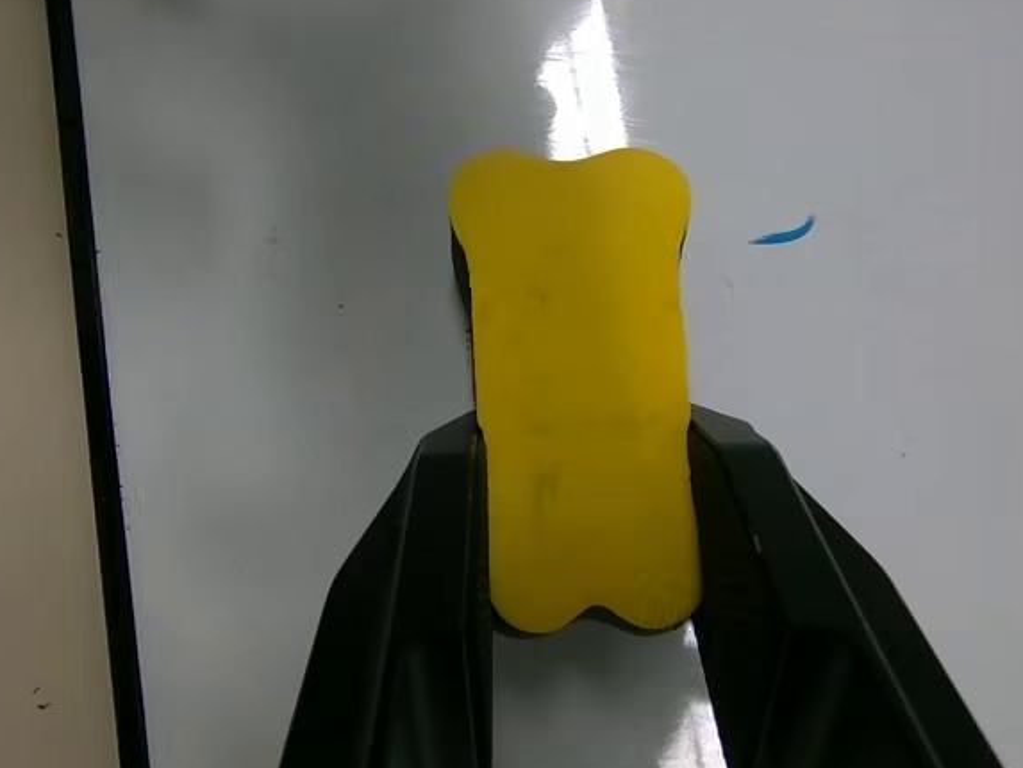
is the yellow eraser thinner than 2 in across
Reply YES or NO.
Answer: YES.
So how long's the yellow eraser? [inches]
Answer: 2.3 in.
